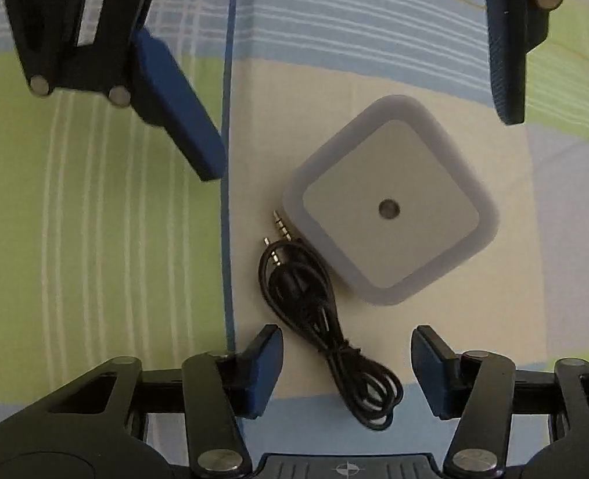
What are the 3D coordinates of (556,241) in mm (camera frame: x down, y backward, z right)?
(2, -213, 147)

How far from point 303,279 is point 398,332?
0.05 meters

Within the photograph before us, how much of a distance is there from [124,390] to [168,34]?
14.1 cm

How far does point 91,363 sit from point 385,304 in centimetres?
10.7

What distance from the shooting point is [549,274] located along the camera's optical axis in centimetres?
20.9

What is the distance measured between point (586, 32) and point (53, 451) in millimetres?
389

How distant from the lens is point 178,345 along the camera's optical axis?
0.489 feet

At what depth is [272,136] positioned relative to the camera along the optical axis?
16.9 cm

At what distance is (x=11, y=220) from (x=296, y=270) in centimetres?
10.9

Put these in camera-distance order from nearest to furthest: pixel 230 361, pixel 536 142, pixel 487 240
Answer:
pixel 230 361 → pixel 487 240 → pixel 536 142

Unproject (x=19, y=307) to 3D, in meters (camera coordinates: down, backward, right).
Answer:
(0.025, -0.132, -0.100)

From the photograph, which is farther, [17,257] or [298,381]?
[298,381]

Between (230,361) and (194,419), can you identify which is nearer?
(194,419)

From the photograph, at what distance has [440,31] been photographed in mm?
204

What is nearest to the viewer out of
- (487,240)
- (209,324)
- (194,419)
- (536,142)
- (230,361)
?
(194,419)

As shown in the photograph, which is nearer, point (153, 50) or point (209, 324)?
point (153, 50)

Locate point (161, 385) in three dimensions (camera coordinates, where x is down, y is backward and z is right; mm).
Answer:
(31, -88, -30)

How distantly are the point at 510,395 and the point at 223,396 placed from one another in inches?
2.19

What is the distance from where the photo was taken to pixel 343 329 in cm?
16.9

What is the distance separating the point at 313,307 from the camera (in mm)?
155

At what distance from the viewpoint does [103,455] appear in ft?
0.18

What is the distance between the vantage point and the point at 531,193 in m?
0.21

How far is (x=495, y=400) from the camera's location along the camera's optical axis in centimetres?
7.1
